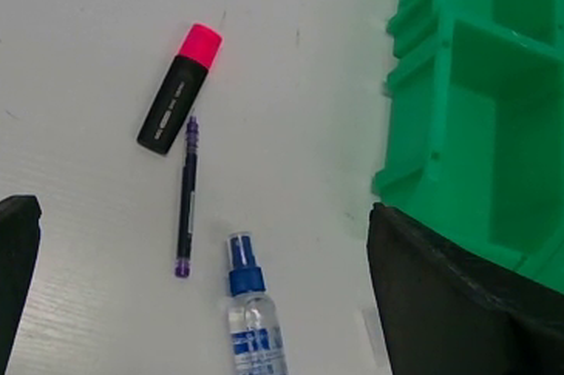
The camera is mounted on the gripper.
the pen distance (gripper tips): 26 cm.
the red-capped marker left-right relation to gripper: Left.
forward distance from the gripper tips along the gripper's pointing direction to the red-capped marker: 24 cm.
